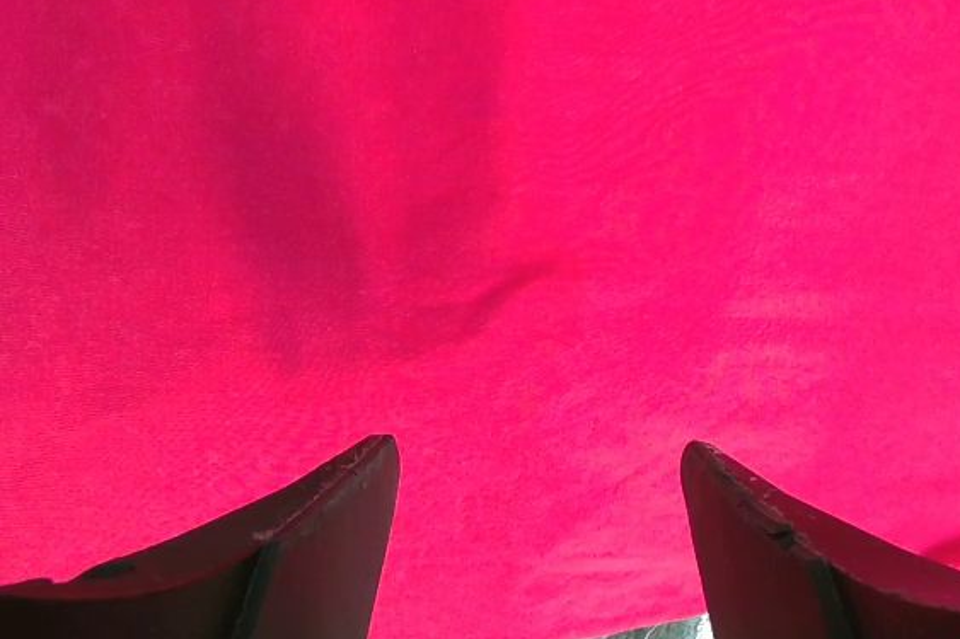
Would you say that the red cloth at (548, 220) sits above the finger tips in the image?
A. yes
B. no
A
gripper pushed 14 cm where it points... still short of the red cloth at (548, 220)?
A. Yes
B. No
B
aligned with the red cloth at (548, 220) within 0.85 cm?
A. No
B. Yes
A
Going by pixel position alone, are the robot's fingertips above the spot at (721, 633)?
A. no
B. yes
B
